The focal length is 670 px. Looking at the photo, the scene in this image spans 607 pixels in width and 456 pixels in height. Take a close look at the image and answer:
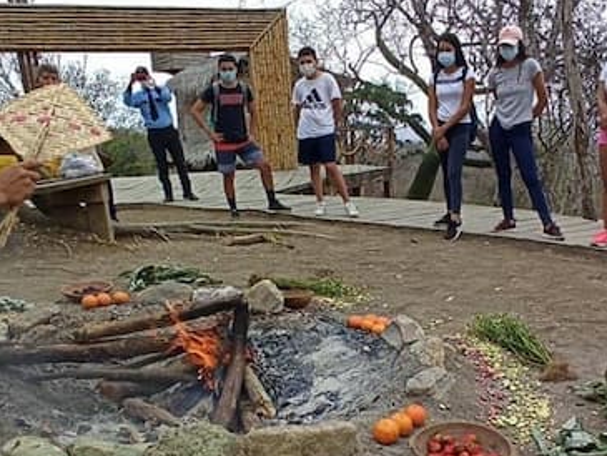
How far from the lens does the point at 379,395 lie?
267 cm

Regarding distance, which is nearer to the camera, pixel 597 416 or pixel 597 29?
pixel 597 416

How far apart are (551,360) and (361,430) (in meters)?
1.19

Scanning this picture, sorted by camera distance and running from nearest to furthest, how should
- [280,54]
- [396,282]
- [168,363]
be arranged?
[168,363] → [396,282] → [280,54]

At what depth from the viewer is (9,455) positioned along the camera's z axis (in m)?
2.02

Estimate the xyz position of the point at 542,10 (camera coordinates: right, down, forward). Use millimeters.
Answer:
(3830, -3426, 10833)

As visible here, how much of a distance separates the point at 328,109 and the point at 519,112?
2.19 m

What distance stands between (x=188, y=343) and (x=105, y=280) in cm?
216

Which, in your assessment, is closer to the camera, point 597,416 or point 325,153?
point 597,416

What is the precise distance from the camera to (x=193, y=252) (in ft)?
19.7

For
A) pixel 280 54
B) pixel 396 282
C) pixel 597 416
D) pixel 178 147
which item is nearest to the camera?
pixel 597 416

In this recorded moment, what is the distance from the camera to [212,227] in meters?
6.84

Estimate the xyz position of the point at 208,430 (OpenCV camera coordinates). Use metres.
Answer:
(-0.30, 0.64, 2.08)

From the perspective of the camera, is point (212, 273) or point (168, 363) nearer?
point (168, 363)

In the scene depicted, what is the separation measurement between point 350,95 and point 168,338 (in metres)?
13.7

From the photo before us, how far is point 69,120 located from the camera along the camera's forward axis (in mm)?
2653

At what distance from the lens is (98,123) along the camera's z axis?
106 inches

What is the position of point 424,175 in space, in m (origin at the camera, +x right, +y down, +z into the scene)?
(2.32, -0.98, 12.73)

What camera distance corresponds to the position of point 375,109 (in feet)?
54.9

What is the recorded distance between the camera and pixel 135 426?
2564 millimetres

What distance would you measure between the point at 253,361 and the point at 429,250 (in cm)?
303

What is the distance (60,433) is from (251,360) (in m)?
0.93

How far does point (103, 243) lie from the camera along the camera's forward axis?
245 inches
